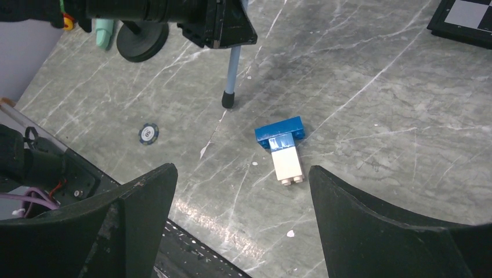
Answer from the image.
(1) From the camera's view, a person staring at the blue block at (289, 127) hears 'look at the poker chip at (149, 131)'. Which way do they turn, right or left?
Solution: left
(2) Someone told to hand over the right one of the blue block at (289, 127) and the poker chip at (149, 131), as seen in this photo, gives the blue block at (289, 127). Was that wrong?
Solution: no
